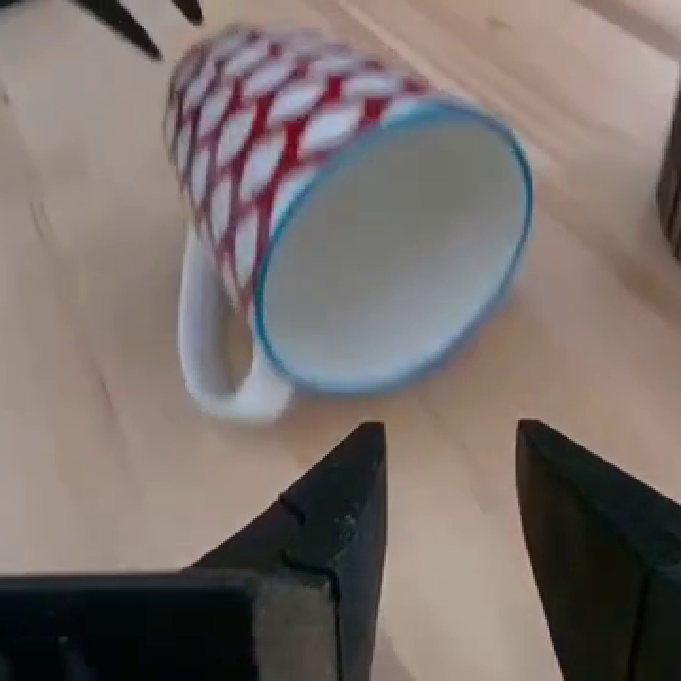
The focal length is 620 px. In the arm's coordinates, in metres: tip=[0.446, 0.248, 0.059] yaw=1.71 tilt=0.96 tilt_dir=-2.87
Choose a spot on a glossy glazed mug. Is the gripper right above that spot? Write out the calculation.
Glossy glazed mug: at (356, 180)
Going straight down, the gripper lands at: (485, 548)
Offset right in the image ≈ -0.019 m
Offset up in the image ≈ 0.064 m
Image right, in the arm's axes = (cos(yaw), sin(yaw)) = (cos(1.71), sin(1.71)) = (-0.139, 0.990)
Image up, in the arm's axes = (-sin(yaw), cos(yaw)) = (-0.990, -0.139)
Move = offset right * image right + offset up * image up = -0.019 * (-0.139, 0.990) + 0.064 * (-0.990, -0.139) = (-0.061, -0.028) m
New position = tip + move = (0.446, 0.248) + (-0.061, -0.028) = (0.385, 0.220) m
Distance to move = sqrt((-0.061)^2 + (-0.028)^2) = 0.067 m
Lined up (within 0.02 m)? 0.067 >= 0.02, so no
